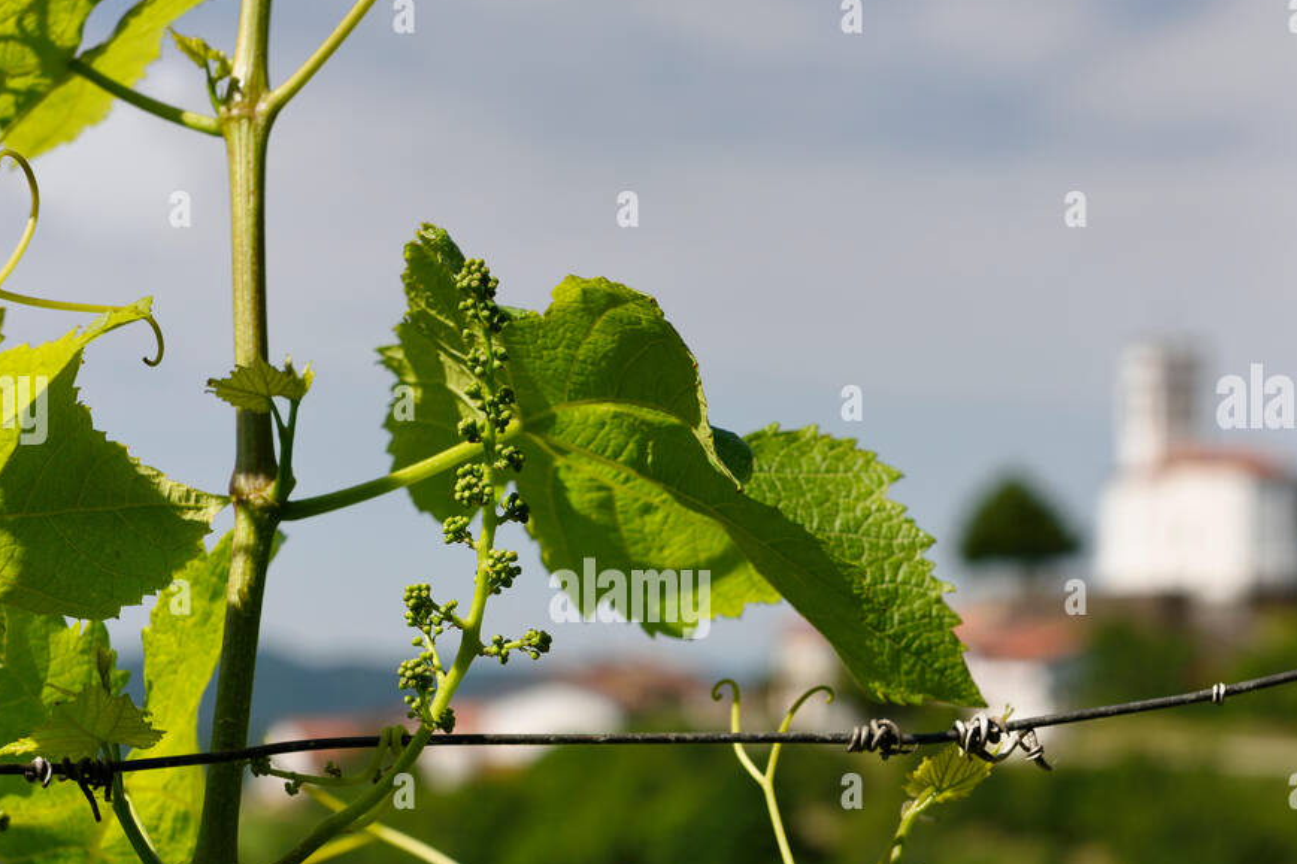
the depth at the point at (172, 636), in centimeters? Number only. 49.7
camera to the grape flower cluster at (473, 505) distance pls
In centimeters, please. Number only. 48.2
Depth estimate for the green grape leaf at (679, 484), please. In centimeters, please. Number only. 49.3
Estimate the real-world distance between the point at (676, 533) and the green grape leaf at (679, 484). In centimeters, please. Number only. 1.2
how far between the grape flower cluster at (473, 505) and the point at (614, 327)
In centimeters, please. Number only. 4.7
